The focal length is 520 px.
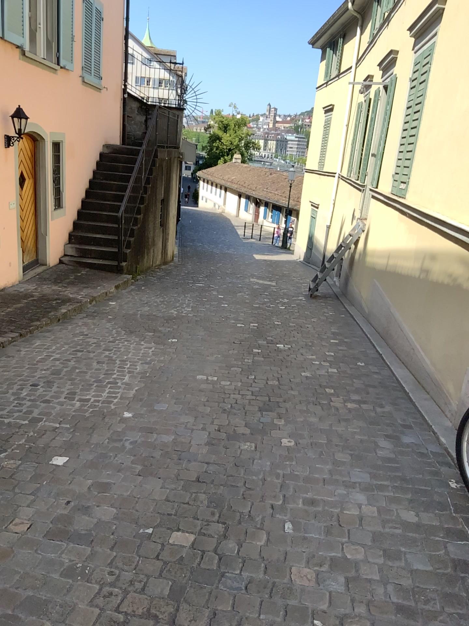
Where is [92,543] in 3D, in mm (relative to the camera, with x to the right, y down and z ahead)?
(-602, 976, 2201)

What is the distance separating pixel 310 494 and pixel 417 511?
52cm

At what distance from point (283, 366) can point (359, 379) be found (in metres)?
0.67

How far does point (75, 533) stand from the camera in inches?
88.7

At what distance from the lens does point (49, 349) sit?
4789mm

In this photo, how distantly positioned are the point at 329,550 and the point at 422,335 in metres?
2.61

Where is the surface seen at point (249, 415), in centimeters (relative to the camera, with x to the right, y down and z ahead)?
(9, 72, 358)

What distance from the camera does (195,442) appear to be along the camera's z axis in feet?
10.3

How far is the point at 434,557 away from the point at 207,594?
39.5 inches

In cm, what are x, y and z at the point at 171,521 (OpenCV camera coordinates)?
(-29, 95, 238)

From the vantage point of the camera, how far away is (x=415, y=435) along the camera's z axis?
3408 mm

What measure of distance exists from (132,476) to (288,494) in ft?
2.66

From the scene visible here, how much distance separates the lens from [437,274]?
4.56 m

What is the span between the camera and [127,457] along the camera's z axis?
115 inches

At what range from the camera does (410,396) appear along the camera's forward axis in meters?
4.13

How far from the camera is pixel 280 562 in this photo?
215 cm

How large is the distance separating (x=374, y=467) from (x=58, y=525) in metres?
1.70

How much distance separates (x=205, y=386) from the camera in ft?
13.5
